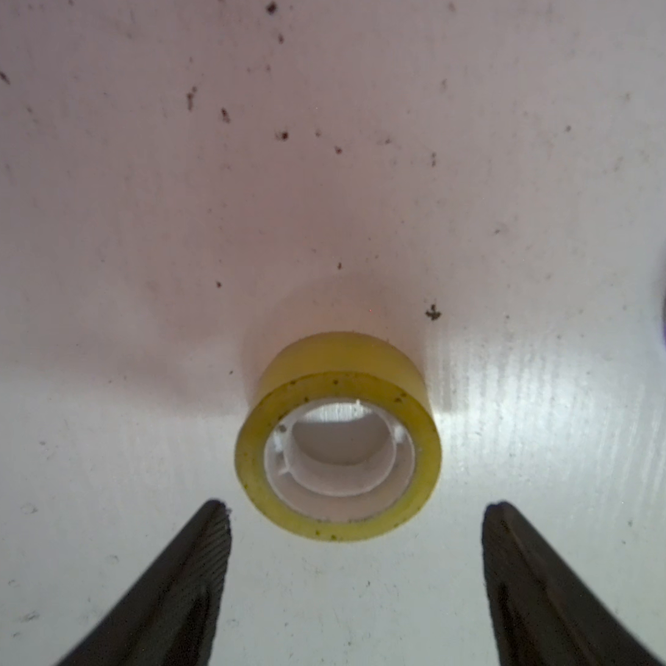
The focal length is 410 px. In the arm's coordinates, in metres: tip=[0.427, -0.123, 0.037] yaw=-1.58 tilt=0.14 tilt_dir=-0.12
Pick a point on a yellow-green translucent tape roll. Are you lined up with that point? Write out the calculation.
Yellow-green translucent tape roll: pixel (337, 451)
Spot straight below the gripper: (351, 490)
Offset right in the image ≈ -0.003 m
Offset up in the image ≈ 0.001 m
Image right, in the arm's axes = (cos(yaw), sin(yaw)) = (cos(-1.58), sin(-1.58)) = (-0.009, -1.000)
Image up, in the arm's axes = (-sin(yaw), cos(yaw)) = (1.000, -0.009)
Move = offset right × image right + offset up × image up = -0.003 × (-0.009, -1.000) + 0.001 × (1.000, -0.009) = (0.001, 0.003) m
New position = tip + move = (0.427, -0.123) + (0.001, 0.003) = (0.428, -0.120) m
Distance to move = √(0.001² + 0.003²) = 0.003 m
Lined up (within 0.02 m)? 0.003 < 0.02, so yes
